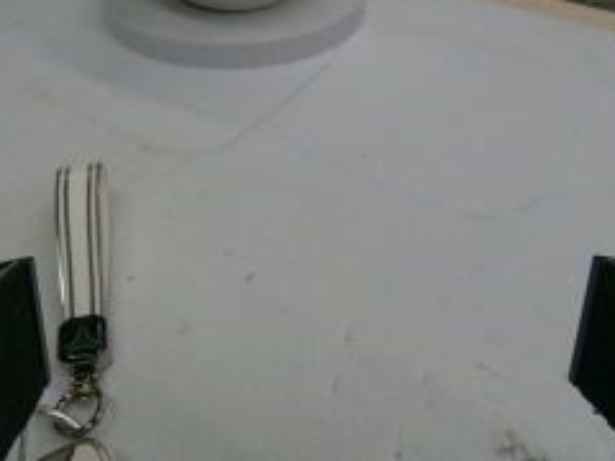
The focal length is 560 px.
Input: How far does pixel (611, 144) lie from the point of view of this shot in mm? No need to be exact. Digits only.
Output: 278
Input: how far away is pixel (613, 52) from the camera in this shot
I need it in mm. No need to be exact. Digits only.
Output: 340
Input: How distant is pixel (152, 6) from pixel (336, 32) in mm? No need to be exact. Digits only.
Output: 113
